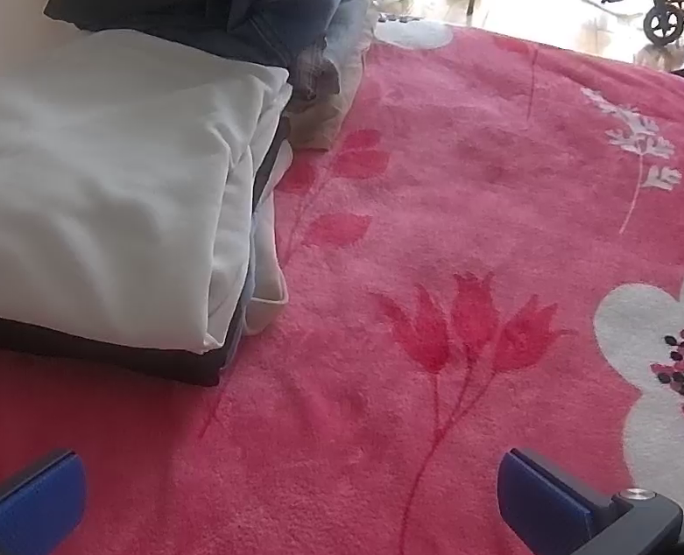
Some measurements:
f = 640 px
30 centimetres: is the spot at <290, 228> farther than that from the camera? Reply YES or NO. YES.
What distance is the spot at <86, 103> from the camera at? It's about 42.1 centimetres away.
hey which is further back, the spot at <525, 134> or the spot at <179, 472> the spot at <525, 134>
Please report the distance between the lens and the spot at <372, 474>. The camera is 34.9 centimetres from the spot at <372, 474>.
Along the viewing direction, how far away is the spot at <41, 71>? The camera is 46.1 centimetres from the spot at <41, 71>.
Can you estimate how far the spot at <372, 474> is from the spot at <498, 242>? I'd say 23.0 centimetres.
How far back from the lens is the spot at <498, 242>? 50.3 centimetres or so.
